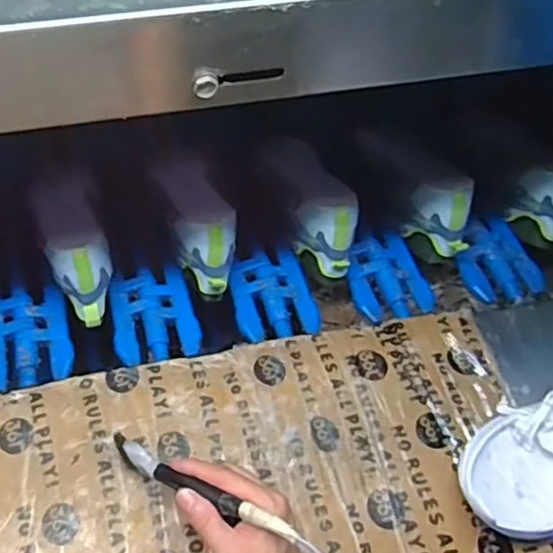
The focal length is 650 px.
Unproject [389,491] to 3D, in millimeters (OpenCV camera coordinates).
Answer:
(99, 195, 620)

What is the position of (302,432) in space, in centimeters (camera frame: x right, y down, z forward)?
(2.2, 14.8, 63.3)

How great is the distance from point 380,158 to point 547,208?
21.3 cm

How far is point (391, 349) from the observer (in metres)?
0.70

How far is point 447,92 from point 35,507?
67.8cm

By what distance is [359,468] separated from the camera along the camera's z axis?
0.63m

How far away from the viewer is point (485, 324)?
74.8cm

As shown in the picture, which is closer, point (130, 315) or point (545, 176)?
point (130, 315)

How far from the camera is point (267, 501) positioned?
0.52m

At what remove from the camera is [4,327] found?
67.1 cm

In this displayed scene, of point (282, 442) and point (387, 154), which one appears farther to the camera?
point (387, 154)

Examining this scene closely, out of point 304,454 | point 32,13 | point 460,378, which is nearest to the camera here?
point 32,13

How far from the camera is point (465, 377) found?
27.34 inches

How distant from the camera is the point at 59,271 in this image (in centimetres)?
64.4

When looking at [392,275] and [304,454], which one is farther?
[392,275]

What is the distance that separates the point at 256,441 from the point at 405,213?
33.4 centimetres

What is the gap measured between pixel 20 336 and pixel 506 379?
513 millimetres

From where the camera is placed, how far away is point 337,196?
0.72 meters

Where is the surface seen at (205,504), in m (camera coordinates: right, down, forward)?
(-0.058, 0.180, 0.515)

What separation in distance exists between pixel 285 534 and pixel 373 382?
222mm

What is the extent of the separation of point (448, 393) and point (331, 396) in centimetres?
11.9

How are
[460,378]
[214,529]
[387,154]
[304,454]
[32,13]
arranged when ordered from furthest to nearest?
[387,154] > [460,378] > [304,454] > [214,529] > [32,13]

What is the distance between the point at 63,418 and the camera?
1.955 feet
